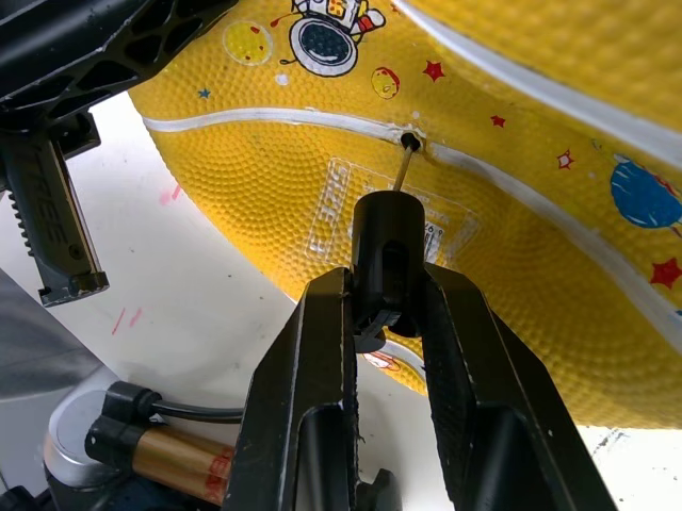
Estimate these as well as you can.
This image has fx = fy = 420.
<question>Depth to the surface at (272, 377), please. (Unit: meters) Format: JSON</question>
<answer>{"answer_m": 0.067}</answer>
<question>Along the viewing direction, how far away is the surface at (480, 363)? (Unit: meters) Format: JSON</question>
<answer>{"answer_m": 0.067}</answer>
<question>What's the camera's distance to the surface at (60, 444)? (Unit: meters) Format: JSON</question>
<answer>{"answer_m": 0.285}</answer>
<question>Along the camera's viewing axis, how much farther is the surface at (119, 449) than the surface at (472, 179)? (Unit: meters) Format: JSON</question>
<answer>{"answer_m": 0.141}</answer>
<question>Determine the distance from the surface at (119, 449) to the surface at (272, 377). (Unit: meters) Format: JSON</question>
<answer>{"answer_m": 0.241}</answer>
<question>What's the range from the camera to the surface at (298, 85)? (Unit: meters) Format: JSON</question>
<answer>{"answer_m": 0.117}</answer>
